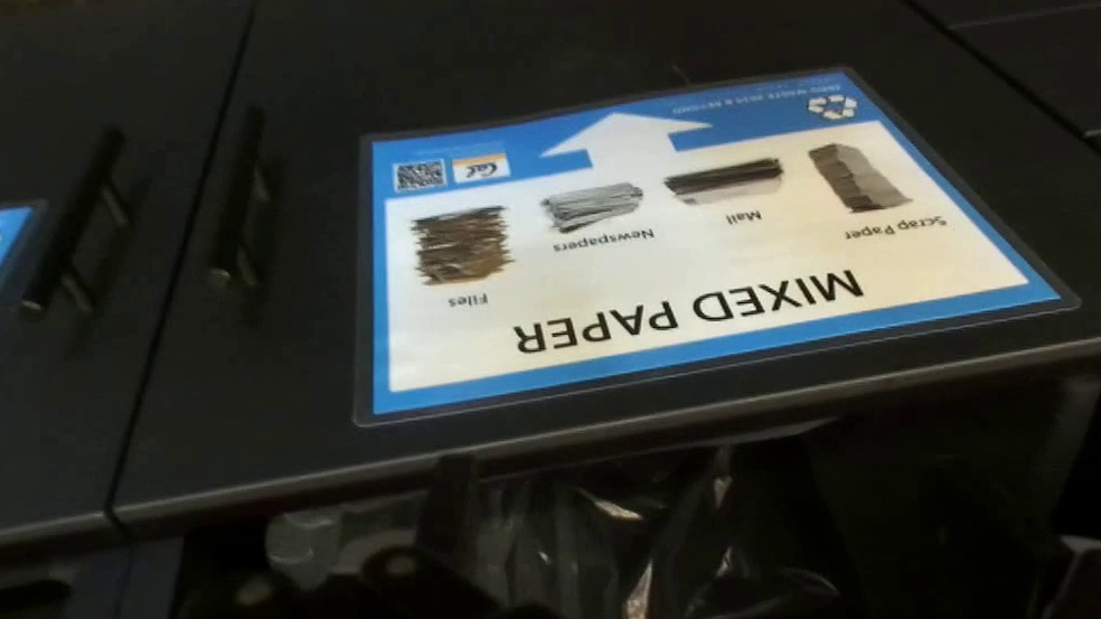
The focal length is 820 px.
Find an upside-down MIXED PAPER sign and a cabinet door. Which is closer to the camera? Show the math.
Upside-down MIXED PAPER sign: pixel (697, 263), depth ≈ 36.9 cm
Cabinet door: pixel (610, 85), depth ≈ 50.1 cm
Depths: 36.9 < 50.1
Answer: upside-down MIXED PAPER sign
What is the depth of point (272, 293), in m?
0.382
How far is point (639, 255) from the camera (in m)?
0.377
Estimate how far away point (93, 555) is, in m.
0.311
